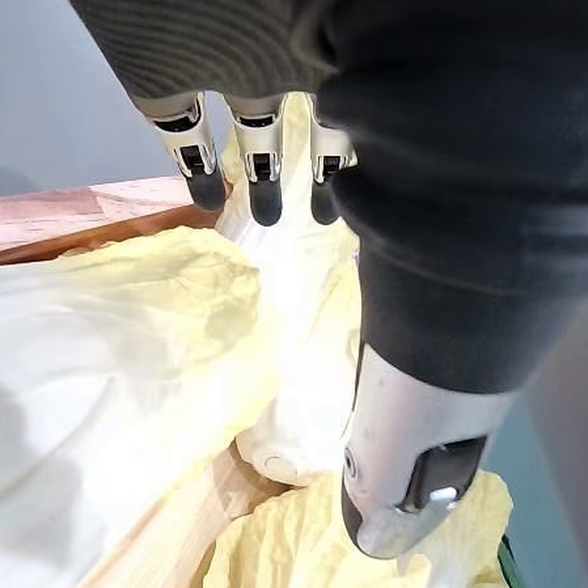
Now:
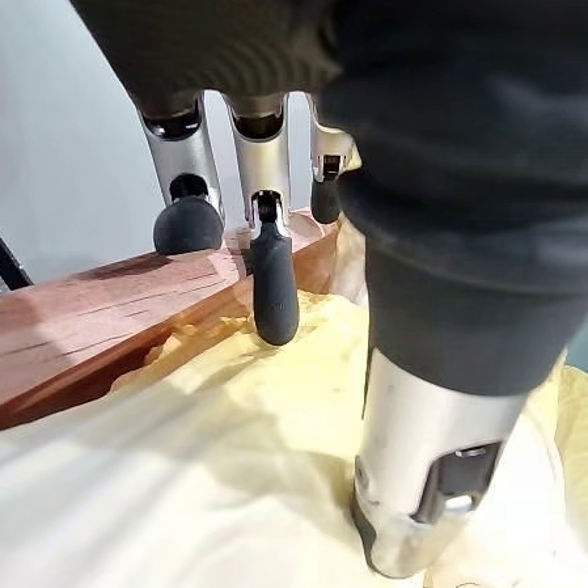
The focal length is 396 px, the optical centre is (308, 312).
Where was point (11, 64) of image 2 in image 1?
out of view
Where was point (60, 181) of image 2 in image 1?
out of view
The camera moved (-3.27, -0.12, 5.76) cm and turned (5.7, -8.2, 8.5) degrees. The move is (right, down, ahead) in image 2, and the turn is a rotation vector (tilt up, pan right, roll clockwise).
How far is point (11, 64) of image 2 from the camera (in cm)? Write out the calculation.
In image 1: out of view, so can't triangulate
Depth by eye: about 63.8 cm
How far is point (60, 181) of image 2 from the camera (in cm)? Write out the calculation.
In image 1: out of view, so can't triangulate
Depth by eye: about 66.7 cm
